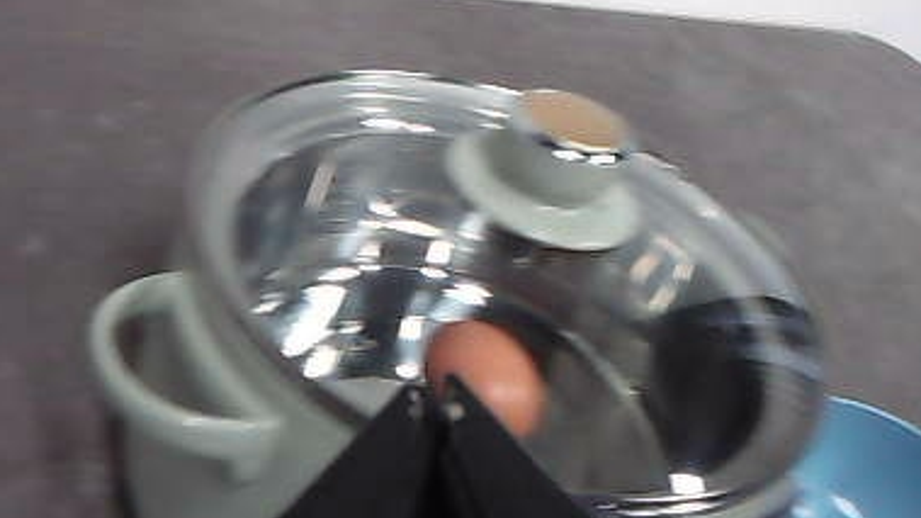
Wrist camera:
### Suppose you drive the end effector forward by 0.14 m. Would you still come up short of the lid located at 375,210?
yes

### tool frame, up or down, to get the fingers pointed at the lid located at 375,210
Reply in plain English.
In the end effector's frame, pointing straight at the lid located at 375,210 requires the gripper to move down.

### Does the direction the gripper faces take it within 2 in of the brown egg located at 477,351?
no

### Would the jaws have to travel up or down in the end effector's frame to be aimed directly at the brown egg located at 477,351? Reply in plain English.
In the gripper's frame, pointing straight at the brown egg located at 477,351 requires the gripper to move down.

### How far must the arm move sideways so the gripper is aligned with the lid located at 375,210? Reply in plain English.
The arm's lateral step to align the jaws with the lid located at 375,210 is 25 mm to the left.

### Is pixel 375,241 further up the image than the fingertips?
Yes.

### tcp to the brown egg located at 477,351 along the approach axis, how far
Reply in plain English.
Moving straight along its axis, the tool tip reaches the level of the brown egg located at 477,351 after 269 mm.

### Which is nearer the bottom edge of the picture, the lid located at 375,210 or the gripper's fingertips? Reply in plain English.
The gripper's fingertips are closer to the bottom edge than the lid located at 375,210.

